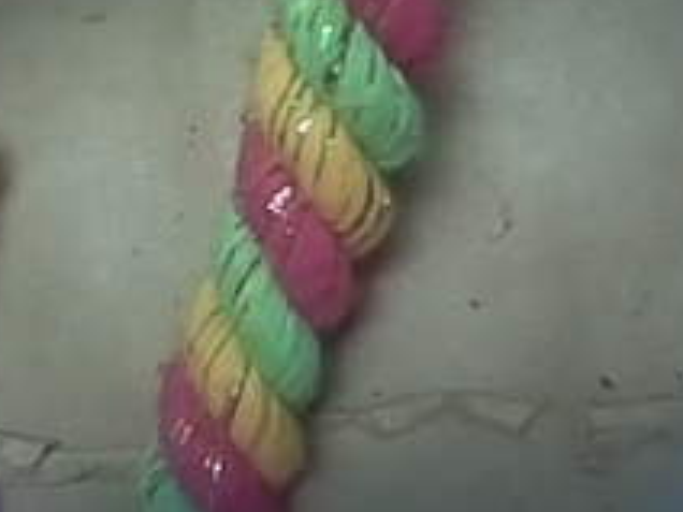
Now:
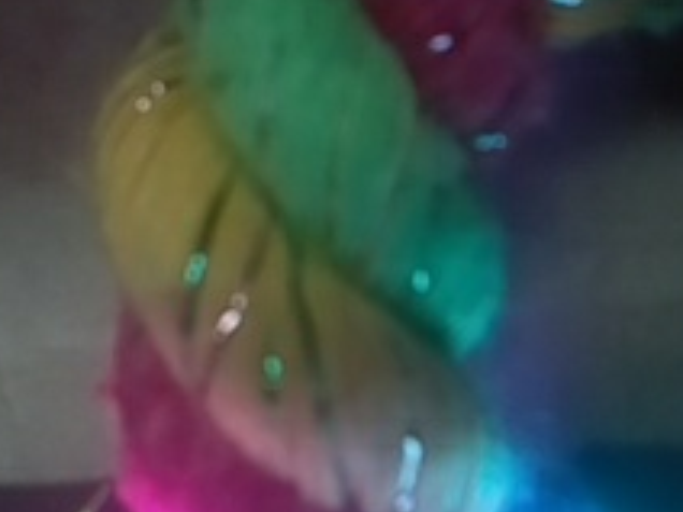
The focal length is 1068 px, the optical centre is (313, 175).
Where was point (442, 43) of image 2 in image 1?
out of view
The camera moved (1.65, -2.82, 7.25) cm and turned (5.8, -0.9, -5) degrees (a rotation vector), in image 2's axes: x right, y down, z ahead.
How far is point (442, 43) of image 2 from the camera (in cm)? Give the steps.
Match in image 1: out of view, so can't triangulate
Depth ≈ 5.5 cm
